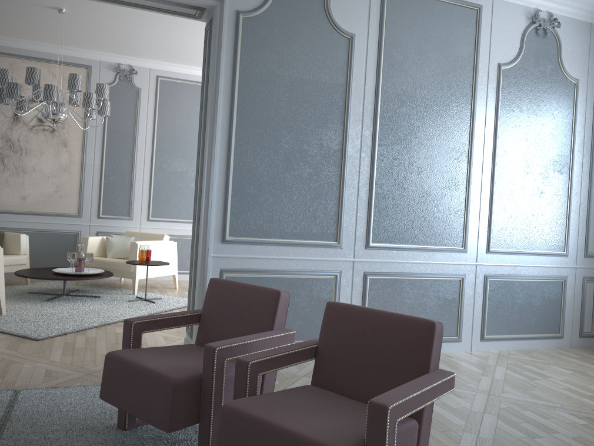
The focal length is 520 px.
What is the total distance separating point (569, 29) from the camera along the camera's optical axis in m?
4.16

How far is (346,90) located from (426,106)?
64 cm

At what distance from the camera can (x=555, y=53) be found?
4117mm

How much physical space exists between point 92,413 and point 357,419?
4.42 ft

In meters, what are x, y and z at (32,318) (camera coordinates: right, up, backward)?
(-2.06, -0.74, -4.07)

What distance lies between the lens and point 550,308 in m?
4.19

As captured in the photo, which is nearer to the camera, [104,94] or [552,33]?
[552,33]

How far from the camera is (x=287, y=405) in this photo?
163 centimetres

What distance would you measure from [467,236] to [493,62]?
52.4 inches

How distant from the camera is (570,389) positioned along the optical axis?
3165mm

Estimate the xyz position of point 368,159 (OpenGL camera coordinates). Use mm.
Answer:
(489, 437, -3561)

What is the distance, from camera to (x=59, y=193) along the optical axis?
620 cm

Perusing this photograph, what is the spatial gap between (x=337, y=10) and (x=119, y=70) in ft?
12.6

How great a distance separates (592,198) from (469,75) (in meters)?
1.55

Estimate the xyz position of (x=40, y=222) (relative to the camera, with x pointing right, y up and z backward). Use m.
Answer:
(-3.02, 0.00, -6.14)

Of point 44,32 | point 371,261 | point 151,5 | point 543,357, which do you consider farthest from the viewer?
point 44,32

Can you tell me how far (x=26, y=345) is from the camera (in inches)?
132

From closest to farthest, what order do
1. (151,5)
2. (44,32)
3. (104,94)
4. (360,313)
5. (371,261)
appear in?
(360,313) < (151,5) < (371,261) < (104,94) < (44,32)

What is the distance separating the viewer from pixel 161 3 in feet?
10.3

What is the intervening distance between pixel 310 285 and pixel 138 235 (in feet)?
10.9

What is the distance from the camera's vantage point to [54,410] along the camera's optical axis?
91.4 inches

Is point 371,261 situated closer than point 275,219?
No

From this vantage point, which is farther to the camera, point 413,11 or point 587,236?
point 587,236
